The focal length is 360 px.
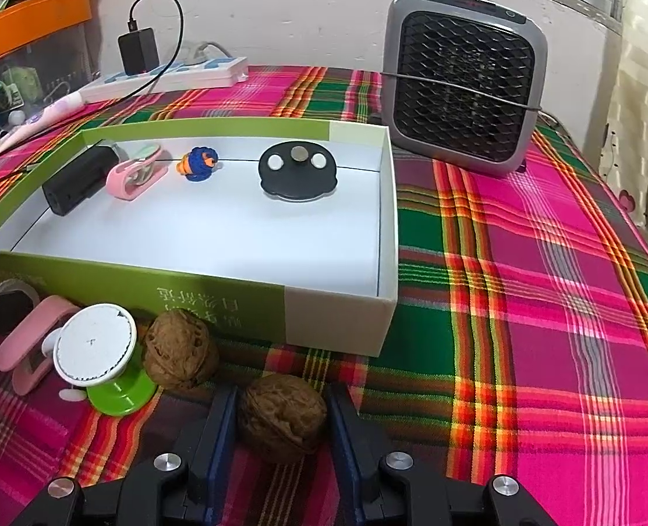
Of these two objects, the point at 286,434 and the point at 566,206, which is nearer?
the point at 286,434

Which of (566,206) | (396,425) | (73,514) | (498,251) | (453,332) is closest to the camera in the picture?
(73,514)

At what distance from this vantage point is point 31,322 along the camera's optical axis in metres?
0.11

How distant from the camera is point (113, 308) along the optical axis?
0.366ft

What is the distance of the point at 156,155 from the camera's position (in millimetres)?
220

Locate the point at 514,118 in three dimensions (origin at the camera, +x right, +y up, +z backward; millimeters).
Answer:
(134, 102, -209)

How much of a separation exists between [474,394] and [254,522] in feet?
0.31

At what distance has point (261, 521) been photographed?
0.09m

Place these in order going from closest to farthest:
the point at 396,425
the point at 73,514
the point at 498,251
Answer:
the point at 73,514, the point at 396,425, the point at 498,251

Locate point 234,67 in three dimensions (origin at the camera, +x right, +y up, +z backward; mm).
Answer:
(-103, 250, -394)

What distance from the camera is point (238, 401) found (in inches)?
4.19

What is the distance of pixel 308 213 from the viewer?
0.662ft

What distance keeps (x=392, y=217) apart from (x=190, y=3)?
58.3 cm

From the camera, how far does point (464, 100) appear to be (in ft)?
0.71

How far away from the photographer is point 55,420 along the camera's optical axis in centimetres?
10.5

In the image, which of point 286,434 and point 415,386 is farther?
point 415,386

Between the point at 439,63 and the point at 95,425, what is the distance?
279mm

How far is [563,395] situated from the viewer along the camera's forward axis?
127mm

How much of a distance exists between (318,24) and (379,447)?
0.58 meters

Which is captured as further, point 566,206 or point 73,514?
point 566,206

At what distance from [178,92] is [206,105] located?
8.5cm

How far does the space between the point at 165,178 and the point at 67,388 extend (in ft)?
0.53

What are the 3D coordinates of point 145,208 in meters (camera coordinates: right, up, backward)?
(-0.111, 0.037, -0.205)
